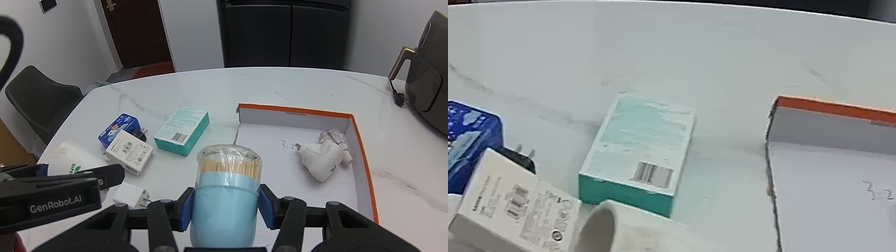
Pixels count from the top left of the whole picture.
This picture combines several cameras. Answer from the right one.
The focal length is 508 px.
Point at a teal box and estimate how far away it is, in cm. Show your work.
Pixel: (639, 153)
Endpoints: (592, 144), (682, 166)
Apparent size = √((682 - 592)² + (166 - 144)²) = 93 px
Real size ≈ 7.0 cm
Depth = focal length · real size / apparent size = 508 · 7.0 / 93 = 38.2 cm
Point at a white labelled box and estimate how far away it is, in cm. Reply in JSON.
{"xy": [520, 214], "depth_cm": 31.1}
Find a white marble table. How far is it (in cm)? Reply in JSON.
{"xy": [506, 48], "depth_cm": 50.5}
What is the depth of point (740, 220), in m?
0.381
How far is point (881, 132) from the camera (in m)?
0.429
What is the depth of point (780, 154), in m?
0.431
